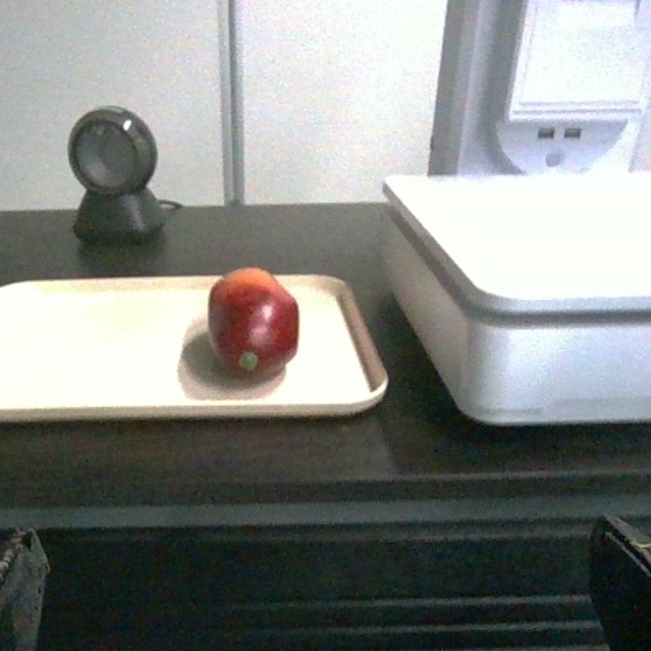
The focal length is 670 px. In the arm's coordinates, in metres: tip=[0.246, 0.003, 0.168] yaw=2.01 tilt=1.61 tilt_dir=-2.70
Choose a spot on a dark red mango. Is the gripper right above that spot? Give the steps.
Dark red mango: pixel (252, 322)
Going straight down, the gripper lands: below the image
Error right in the image ≈ -0.007 m
Error up in the image ≈ 0.304 m
Image right, in the arm's axes = (cos(yaw), sin(yaw)) = (cos(2.01), sin(2.01)) = (-0.425, 0.905)
Image up, in the arm's axes = (-sin(yaw), cos(yaw)) = (-0.905, -0.425)
Move = error right · image right + error up · image up = -0.007 · (-0.425, 0.905) + 0.304 · (-0.905, -0.425) = (-0.272, -0.136) m
Target = tip + move = (0.246, 0.003) + (-0.272, -0.136) = (-0.026, -0.133) m
Length of the move = √((-0.272)² + (-0.136)²) = 0.304 m
Lined up (within 0.02 m)? 0.304 ≥ 0.02, so no
